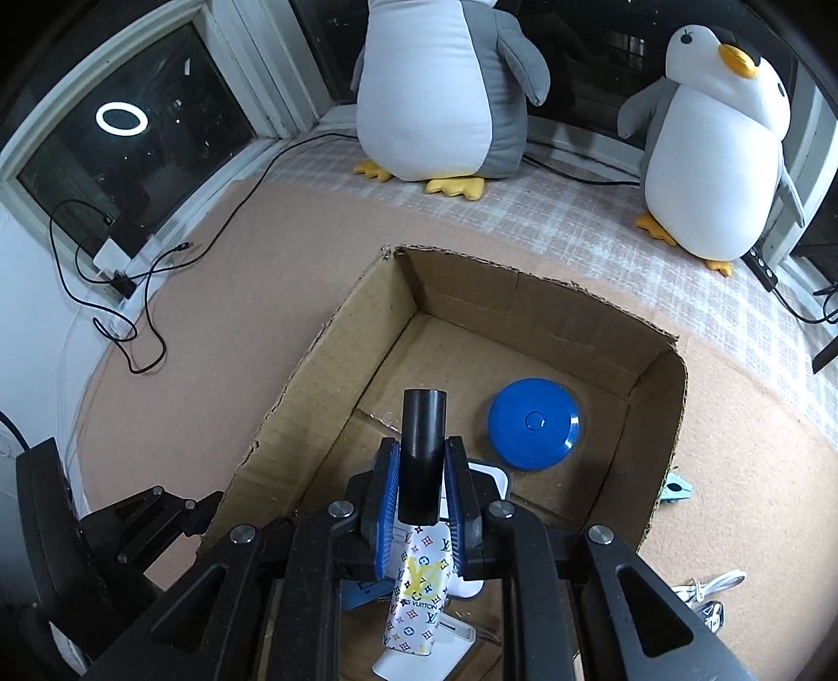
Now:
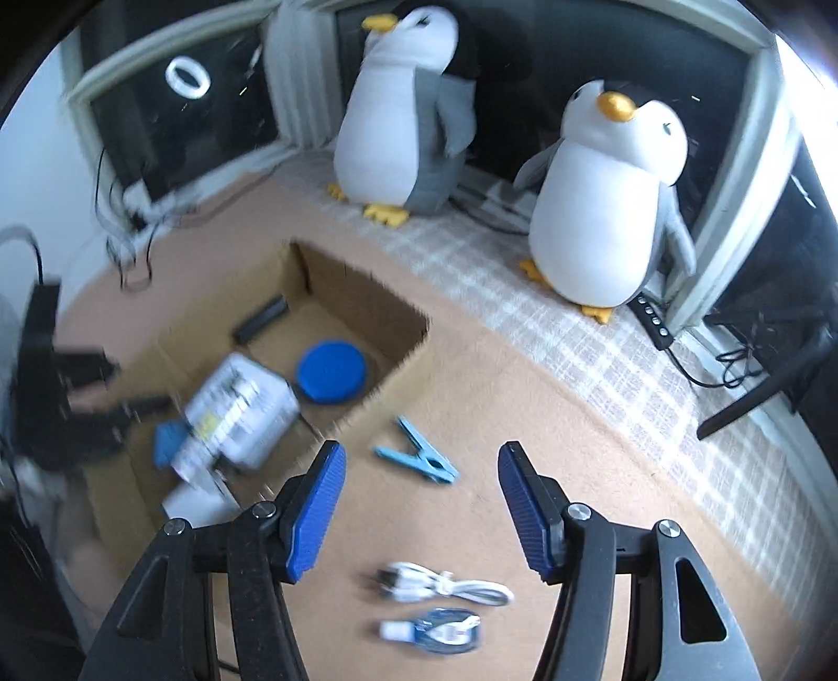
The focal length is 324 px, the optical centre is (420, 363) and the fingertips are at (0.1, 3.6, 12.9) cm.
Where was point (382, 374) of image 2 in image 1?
[596, 410]
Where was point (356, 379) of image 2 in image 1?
[572, 426]
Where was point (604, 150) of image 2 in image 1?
[733, 105]
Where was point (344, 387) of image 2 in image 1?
[561, 442]
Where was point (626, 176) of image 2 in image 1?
[754, 134]
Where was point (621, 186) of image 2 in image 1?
[751, 144]
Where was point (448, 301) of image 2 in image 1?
[599, 284]
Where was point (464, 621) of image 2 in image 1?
[713, 614]
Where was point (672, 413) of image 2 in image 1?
[794, 354]
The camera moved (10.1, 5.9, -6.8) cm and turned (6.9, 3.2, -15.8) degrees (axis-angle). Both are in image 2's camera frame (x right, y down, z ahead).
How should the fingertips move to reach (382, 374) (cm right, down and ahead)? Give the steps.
In image 1: (596, 410)
Lens distortion: noticeable, but triangulation still works here
Without the rotation = (596, 410) rotated by (-6.9, -3.2, 15.8) degrees = (554, 493)
Disparity in x = 554 - 382 = 172 px
Pixels from centre = 554 - 420 = 134 px
Depth = (focal length * move right - pixels from centre * move ahead) / disparity = (324 * 10.1 - 134 * (-6.8)) / 172 = (3272.4 - (-911.2)) / 172 = 4183.6 / 172 = 24.3 cm
Right of the camera = (x - centre x) * depth / focal length = (382 - 420) * 24.3 / 324 = -2.9 cm
Down from the camera = (y - centre y) * depth / focal length = (374 - 363) * 24.3 / 324 = 0.8 cm
From the fingertips = (right, down, depth) - fingertips = (-2.9, 0.8, 24.3) - (0.1, 3.6, 12.9) = (-3.0, -2.8, 11.4) cm
Would the fingertips close on that exact spot? no
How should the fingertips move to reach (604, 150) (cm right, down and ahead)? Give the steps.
In image 1: (733, 105)
Lens distortion: too large to triangulate
Depth ~ 16.9 cm
Right of the camera ~ 13.4 cm
Down from the camera ~ -15.6 cm
From the fingertips = (right, down, depth) - fingertips = (13.4, -15.6, 16.9) - (0.1, 3.6, 12.9) = (13.3, -19.2, 4.0) cm
Would the fingertips close on that exact spot? no
